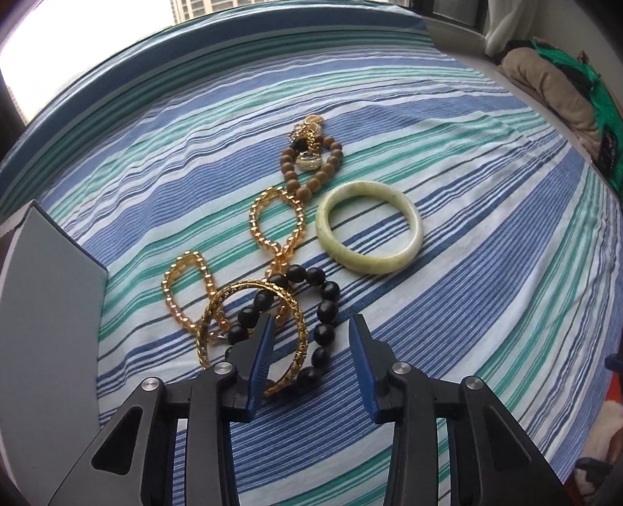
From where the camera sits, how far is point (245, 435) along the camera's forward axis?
0.110m

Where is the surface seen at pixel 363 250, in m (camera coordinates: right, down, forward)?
(0.035, -0.002, 0.166)

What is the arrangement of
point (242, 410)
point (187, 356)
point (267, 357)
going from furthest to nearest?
point (187, 356) → point (267, 357) → point (242, 410)

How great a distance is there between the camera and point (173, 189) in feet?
0.671

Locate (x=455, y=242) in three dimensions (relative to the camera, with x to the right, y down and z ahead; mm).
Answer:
(111, -8, 168)

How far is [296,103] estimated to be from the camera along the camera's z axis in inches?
10.78

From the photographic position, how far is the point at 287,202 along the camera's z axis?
0.619 ft

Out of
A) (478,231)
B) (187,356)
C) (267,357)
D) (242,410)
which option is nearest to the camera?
(242,410)

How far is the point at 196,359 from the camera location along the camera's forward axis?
132mm

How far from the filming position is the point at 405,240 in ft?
0.556

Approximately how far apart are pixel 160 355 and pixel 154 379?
8.2cm

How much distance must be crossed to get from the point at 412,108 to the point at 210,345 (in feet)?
1.135

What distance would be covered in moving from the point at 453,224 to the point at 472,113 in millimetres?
258

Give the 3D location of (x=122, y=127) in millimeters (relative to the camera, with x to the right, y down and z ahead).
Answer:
(-328, -222, 298)

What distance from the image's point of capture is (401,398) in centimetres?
6.6

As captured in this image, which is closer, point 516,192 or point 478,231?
point 478,231

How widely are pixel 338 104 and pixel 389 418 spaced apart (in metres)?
0.317

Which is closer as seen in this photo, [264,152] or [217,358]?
[217,358]

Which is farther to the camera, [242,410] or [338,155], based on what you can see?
[338,155]

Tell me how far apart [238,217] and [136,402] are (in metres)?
0.151

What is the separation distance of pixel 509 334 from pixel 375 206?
5.67 inches

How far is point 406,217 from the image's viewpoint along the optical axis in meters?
0.175

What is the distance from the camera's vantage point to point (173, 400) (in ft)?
0.207
